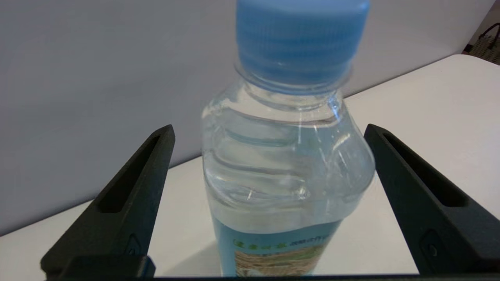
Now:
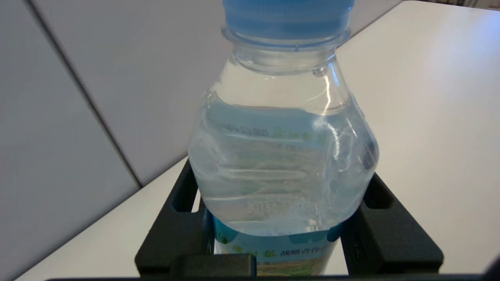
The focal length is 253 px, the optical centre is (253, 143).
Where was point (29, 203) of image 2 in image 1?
out of view
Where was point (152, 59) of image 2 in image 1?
out of view
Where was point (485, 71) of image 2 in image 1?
out of view
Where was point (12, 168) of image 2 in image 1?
out of view
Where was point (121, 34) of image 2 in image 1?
out of view
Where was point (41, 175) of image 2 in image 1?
out of view
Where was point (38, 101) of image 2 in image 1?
out of view
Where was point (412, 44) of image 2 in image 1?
[428, 135]
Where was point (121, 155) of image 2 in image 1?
out of view
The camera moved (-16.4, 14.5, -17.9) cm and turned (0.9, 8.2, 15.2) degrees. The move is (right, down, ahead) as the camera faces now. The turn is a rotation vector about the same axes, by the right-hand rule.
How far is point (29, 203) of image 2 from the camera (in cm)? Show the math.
Match in image 1: out of view, so can't triangulate
Depth by eye ≈ 19.2 cm
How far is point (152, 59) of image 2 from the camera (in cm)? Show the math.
Match in image 1: out of view, so can't triangulate
Depth by eye ≈ 21.5 cm
